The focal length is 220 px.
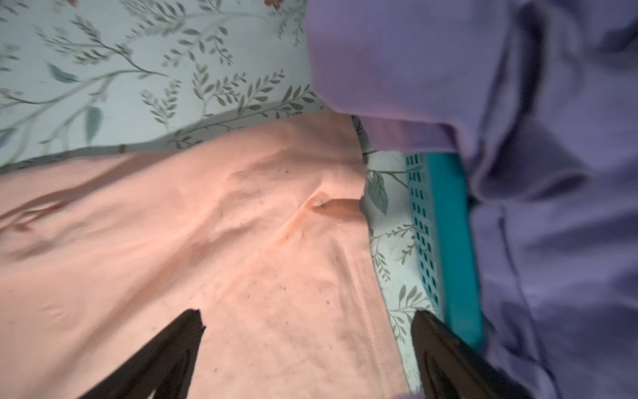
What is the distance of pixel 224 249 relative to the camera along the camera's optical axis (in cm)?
18.1

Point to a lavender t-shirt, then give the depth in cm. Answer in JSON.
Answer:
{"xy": [517, 103], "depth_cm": 7.0}

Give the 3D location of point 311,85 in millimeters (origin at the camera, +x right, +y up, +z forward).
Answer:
(3, 84, 185)

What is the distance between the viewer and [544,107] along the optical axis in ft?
0.222

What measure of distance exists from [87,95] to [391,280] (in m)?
0.295

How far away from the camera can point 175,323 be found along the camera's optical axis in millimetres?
80

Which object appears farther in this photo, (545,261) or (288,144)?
(288,144)

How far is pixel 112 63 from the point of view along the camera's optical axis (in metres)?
0.186

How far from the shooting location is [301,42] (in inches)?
7.22

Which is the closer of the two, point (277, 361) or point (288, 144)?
point (288, 144)

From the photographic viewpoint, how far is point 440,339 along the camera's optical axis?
79mm

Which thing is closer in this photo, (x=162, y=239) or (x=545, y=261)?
(x=545, y=261)

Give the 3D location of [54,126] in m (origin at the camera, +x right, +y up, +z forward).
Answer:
(-0.214, 0.053, 0.189)

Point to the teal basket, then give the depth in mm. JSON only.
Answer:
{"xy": [449, 224], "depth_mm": 82}

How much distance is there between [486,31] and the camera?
0.230ft

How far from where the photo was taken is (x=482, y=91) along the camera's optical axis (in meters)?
0.066

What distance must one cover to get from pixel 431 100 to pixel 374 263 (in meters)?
0.150

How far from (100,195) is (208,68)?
124 millimetres

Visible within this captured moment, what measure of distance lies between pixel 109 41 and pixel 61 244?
158 millimetres
